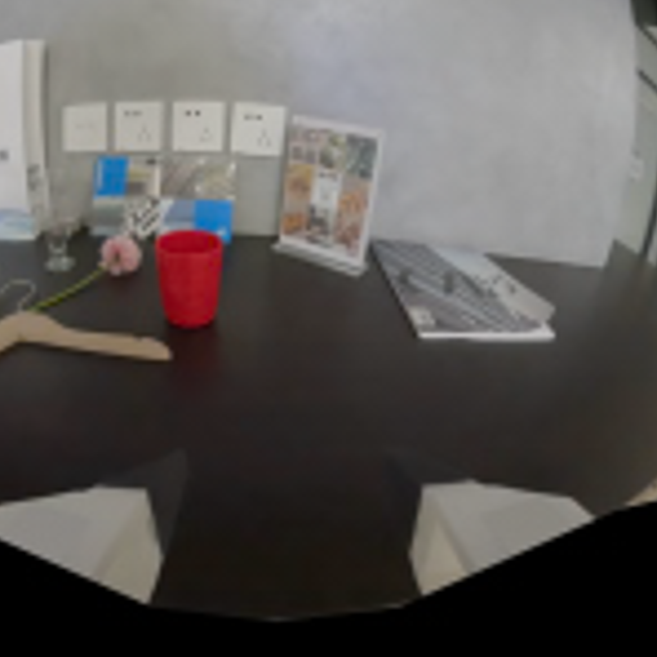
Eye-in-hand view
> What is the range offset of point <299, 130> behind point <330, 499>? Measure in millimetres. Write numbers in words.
two hundred sixty-six millimetres
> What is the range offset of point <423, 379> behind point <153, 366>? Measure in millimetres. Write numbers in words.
fifty-one millimetres
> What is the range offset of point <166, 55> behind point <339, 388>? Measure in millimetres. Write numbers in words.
ninety-six millimetres
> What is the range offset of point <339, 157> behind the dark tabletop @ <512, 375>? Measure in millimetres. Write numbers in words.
one hundred seven millimetres
